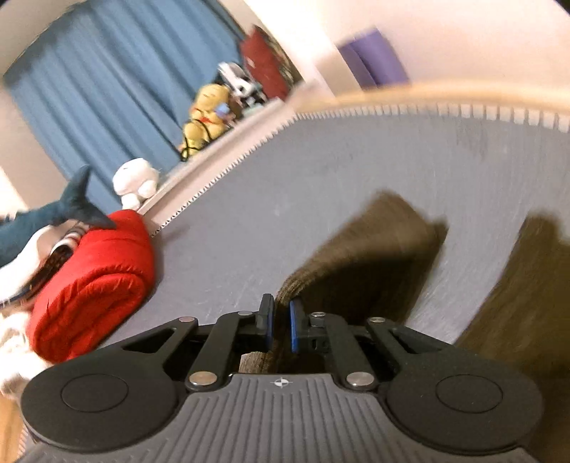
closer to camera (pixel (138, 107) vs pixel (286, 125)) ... pixel (286, 125)
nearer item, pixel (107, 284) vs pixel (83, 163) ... pixel (107, 284)
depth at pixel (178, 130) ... 1.67 m
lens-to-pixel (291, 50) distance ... 1.10 m
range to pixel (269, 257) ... 0.53 m
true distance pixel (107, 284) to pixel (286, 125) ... 1.07 m
